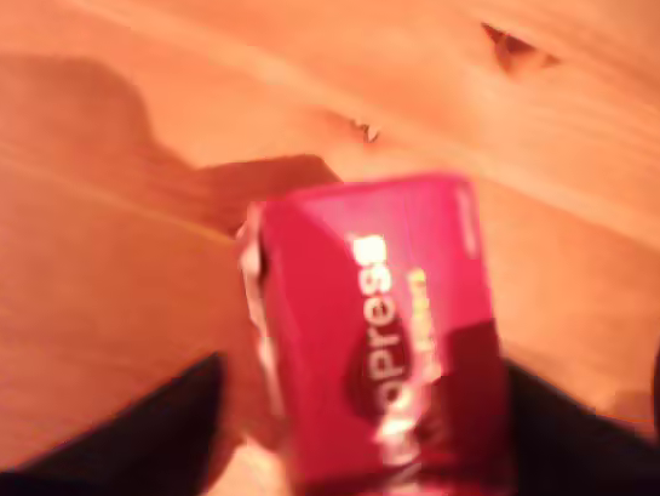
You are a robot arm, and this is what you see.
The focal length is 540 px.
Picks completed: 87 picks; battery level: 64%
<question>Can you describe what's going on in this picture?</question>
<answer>A blurry pinkish-red box with pale lettering sits in the lower middle of the view, between two dark shapes that look like gripper fingers. Behind it is a warm, orange-toned surface with a few shadows across it.</answer>
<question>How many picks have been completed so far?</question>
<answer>So far, 87 picks have been completed.</answer>
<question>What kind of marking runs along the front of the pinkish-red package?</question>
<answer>It has large pale lettering running sideways along it, and the part that can be read includes "Press".</answer>
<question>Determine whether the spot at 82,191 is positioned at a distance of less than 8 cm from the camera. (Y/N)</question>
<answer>N.</answer>
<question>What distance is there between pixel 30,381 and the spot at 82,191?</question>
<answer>5.1 cm.</answer>
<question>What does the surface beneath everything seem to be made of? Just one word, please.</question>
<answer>Wood</answer>
